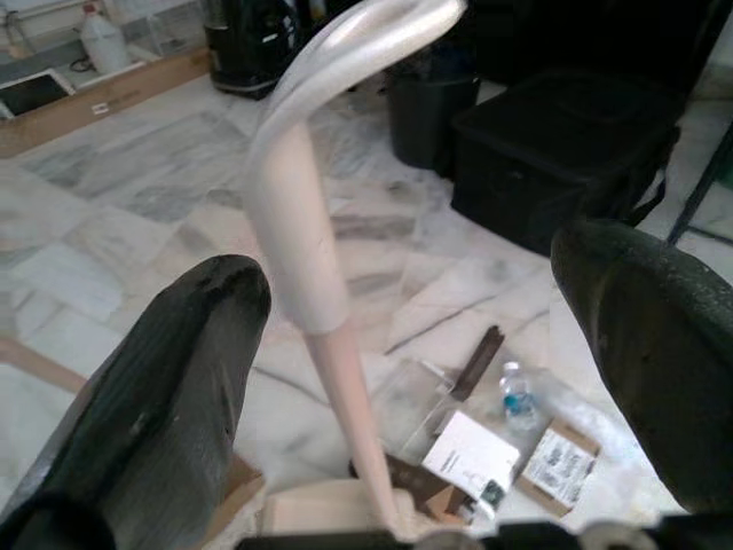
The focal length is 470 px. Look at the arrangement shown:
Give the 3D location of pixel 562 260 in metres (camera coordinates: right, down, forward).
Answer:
(0.040, -0.001, 0.093)

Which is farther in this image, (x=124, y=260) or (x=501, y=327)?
(x=124, y=260)

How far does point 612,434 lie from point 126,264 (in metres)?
1.083

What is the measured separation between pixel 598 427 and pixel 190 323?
0.814 meters

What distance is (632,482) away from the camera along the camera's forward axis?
27.80 inches

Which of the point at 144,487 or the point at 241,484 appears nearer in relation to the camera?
the point at 144,487

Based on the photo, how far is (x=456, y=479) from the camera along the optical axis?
693 millimetres

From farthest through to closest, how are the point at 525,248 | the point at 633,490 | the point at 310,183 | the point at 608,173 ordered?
the point at 525,248
the point at 608,173
the point at 633,490
the point at 310,183

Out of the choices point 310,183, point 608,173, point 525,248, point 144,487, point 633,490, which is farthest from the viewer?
point 525,248

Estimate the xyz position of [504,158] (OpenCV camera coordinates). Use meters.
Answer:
(0.284, -0.224, 0.950)

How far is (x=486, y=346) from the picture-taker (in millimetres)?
869

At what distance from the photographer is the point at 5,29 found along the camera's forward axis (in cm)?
164.7

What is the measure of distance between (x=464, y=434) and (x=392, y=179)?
0.746 metres

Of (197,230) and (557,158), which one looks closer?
(557,158)

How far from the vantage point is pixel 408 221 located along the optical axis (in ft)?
3.767

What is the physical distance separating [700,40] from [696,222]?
1.419 ft

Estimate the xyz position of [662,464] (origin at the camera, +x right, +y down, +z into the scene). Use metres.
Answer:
(0.047, 0.031, 0.072)

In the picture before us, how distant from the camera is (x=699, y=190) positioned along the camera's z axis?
825mm

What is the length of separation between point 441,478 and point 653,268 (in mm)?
704

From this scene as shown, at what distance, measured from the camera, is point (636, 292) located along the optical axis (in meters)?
0.073

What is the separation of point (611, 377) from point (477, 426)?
72.0 centimetres

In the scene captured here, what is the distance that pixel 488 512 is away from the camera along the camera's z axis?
66.9 centimetres

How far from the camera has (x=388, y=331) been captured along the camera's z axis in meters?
0.929
